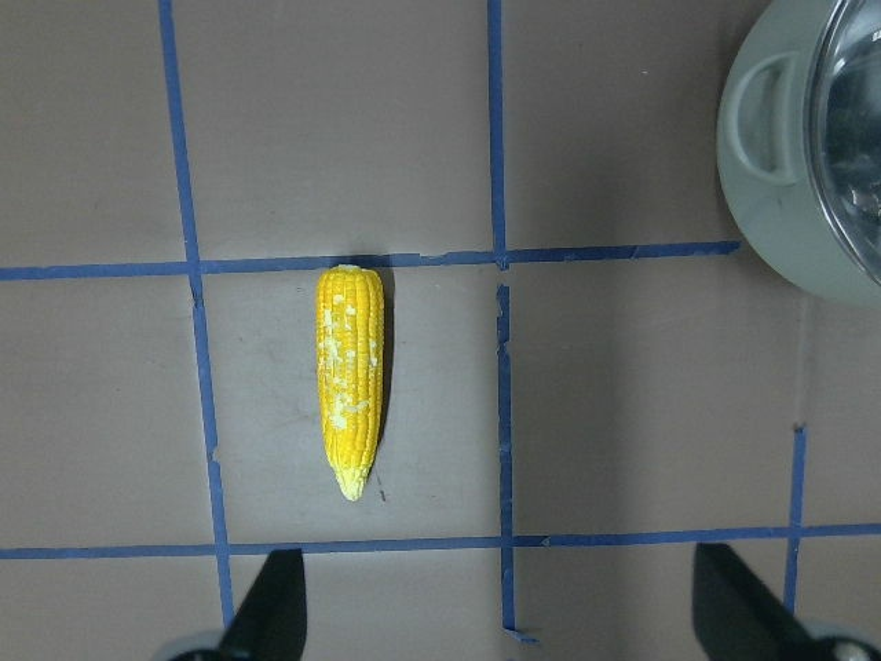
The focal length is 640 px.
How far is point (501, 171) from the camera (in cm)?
48.0
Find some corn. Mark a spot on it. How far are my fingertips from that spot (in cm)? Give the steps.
Where the fingertips would meet: pixel (493, 562), depth ~ 16.0 cm
Corn: pixel (350, 289), depth ~ 45.1 cm
Ahead = object depth - fingertip depth = 45.1 - 16.0 = 29.1 cm
Right of the fingertips ~ -7.9 cm
Down from the fingertips ~ -8.8 cm
Total distance = sqrt(ahead**2 + right**2 + down**2) = sqrt(29.1**2 + (-7.9)**2 + (-8.8)**2) = 31.4 cm
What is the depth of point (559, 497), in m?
0.528
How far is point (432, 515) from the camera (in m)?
0.532
